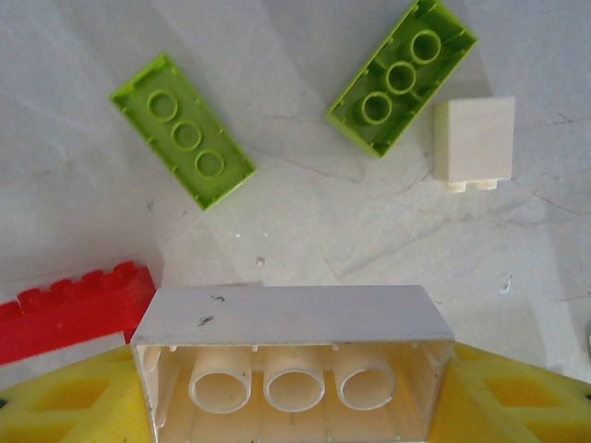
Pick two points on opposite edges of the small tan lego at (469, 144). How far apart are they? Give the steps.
Actual size ≈ 3.5 cm
Edge pixels: (433, 145), (512, 143)
Size in pixels = sqrt((512 - 433)^2 + (145 - 143)^2) = 79 px
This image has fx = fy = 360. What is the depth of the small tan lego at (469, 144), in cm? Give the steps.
Depth = focal length * actual size / size in pixels = 360 * 3.5 / 79 = 15.9 cm
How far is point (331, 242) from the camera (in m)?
0.187
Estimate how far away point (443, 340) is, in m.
0.073
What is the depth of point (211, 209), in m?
0.179
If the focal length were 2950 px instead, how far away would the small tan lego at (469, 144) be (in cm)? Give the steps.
Depth = focal length * actual size / size in pixels = 2950 * 3.5 / 79 = 130.7 cm
